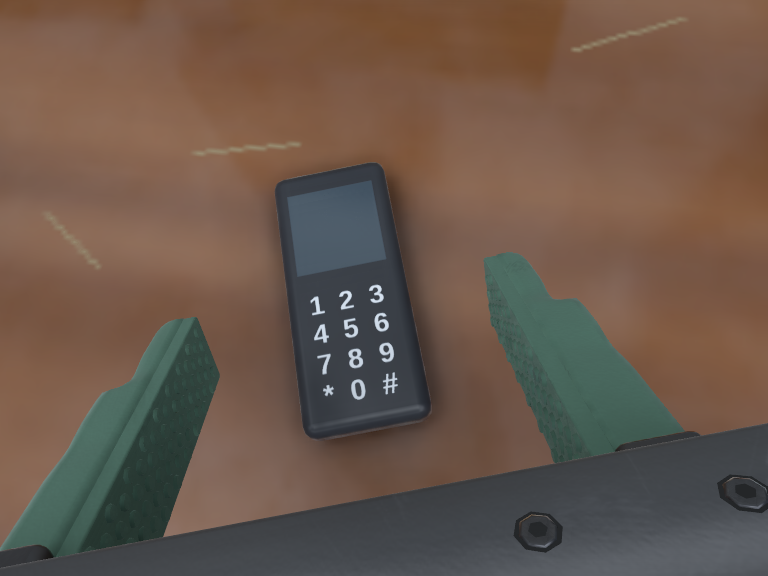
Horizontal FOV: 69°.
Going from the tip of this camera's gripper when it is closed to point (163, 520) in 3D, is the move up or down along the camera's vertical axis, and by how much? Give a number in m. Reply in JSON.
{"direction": "down", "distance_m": 0.037}

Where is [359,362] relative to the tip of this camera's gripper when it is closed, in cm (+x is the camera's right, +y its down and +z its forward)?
(0.1, 1.8, 4.5)

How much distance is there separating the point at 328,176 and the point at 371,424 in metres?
0.099

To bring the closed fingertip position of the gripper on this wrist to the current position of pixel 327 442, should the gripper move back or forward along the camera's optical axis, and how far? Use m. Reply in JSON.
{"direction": "forward", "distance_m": 0.053}

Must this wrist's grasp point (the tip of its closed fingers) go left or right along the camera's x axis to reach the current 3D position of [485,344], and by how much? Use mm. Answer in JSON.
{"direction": "right", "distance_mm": 48}

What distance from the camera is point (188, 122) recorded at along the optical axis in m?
0.260

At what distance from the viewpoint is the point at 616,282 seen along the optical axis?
215 mm

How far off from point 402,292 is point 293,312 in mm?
41

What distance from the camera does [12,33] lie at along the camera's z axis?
0.953ft

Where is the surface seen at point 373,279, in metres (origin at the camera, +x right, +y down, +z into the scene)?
(-0.004, -0.003, 0.208)

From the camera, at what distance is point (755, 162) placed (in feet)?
0.744

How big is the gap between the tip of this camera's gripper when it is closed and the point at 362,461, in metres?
0.073

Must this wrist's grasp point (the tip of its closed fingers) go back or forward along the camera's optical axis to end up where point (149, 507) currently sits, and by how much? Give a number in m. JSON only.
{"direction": "back", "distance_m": 0.047}

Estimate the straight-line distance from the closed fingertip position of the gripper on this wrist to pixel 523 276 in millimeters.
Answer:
49

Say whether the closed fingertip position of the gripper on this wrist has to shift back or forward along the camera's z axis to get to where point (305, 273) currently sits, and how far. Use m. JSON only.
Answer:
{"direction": "forward", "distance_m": 0.059}

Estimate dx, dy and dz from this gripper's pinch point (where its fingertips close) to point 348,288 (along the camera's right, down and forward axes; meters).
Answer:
(-0.003, -0.008, 0.056)

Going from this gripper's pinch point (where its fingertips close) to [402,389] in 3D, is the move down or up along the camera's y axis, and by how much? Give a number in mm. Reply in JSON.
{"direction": "down", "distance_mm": 27}

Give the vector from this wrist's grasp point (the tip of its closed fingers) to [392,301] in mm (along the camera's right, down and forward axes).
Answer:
(13, -3, 52)

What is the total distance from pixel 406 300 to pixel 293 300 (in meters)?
0.042

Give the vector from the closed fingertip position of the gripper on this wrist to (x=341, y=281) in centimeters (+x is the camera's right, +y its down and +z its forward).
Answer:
(-0.6, -1.1, 5.7)
